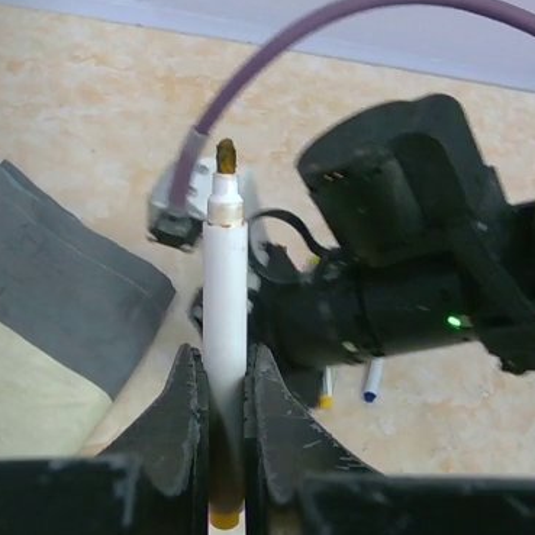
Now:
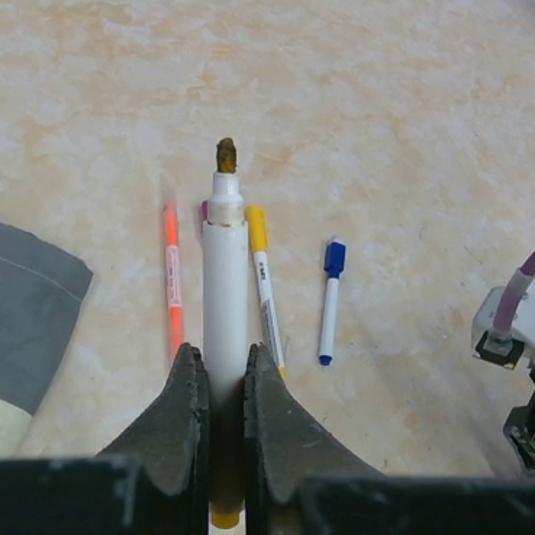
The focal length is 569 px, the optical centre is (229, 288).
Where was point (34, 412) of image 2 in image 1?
[114, 398]
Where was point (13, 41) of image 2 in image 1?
[132, 101]
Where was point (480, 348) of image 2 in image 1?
moved
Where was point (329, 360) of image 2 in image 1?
[373, 397]
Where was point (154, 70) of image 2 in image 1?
[244, 134]
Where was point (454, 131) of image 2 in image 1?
hidden
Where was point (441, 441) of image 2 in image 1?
hidden
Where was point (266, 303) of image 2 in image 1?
hidden
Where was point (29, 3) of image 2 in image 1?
[148, 72]
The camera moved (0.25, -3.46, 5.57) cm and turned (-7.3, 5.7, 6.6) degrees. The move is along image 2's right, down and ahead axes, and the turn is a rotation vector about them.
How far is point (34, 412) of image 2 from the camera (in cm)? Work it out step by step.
In image 1: (114, 398)
Lens distortion: small
Without the rotation = (114, 398) rotated by (7.3, -5.7, -6.6) degrees = (66, 342)
Parallax in y = 342 − 412 = -70 px
Pixels from centre = 342 − 288 = 54 px
Depth = (focal length × move down − pixels from centre × move ahead) / parallax = (569 × (-3.46) − 54 × 5.57) / (-70) = (-1968.74 − 300.78) / (-70) = -2269.52 / (-70) = 32.4 cm
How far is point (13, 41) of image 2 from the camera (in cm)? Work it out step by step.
In image 1: (132, 101)
Lens distortion: small
Without the rotation = (132, 101) rotated by (7.3, -5.7, -6.6) degrees = (39, 28)
Parallax in x = 39 − 13 = 26 px
Pixels from centre = 39 − 229 = -190 px
Depth = (focal length × move right − pixels from centre × move ahead) / parallax = (569 × 0.25 − (-190) × 5.57) / 26 = (142.25 − (-1058.3)) / 26 = 1200.55 / 26 = 46.2 cm
